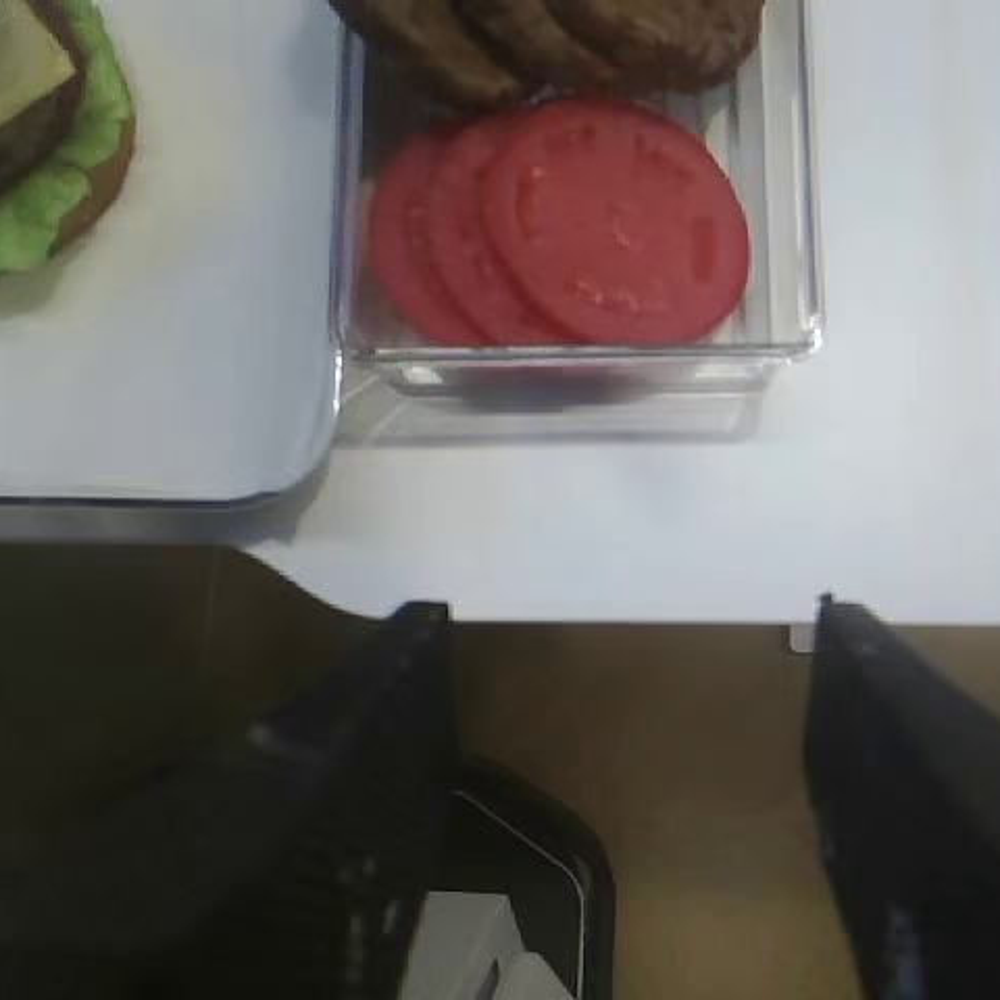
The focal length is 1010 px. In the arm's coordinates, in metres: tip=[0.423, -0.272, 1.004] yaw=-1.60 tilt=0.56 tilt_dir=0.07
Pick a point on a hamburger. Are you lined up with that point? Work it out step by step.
Hamburger: pixel (36, 146)
Spot straight below the gripper: (663, 660)
Gap right in the image ~ -0.181 m
Gap up in the image ~ 0.145 m
Image right, in the arm's axes = (cos(yaw), sin(yaw)) = (cos(-1.60), sin(-1.60)) = (-0.029, -1.000)
Image up, in the arm's axes = (-sin(yaw), cos(yaw)) = (1.000, -0.029)
Move = gap right * image right + gap up * image up = -0.181 * (-0.029, -1.000) + 0.145 * (1.000, -0.029) = (0.150, 0.177) m
Goal = tip + move = (0.423, -0.272) + (0.150, 0.177) = (0.573, -0.095) m
Length of the move = sqrt(0.150**2 + 0.177**2) = 0.232 m
Lined up (within 0.02 m)? 0.232 >= 0.02, so no
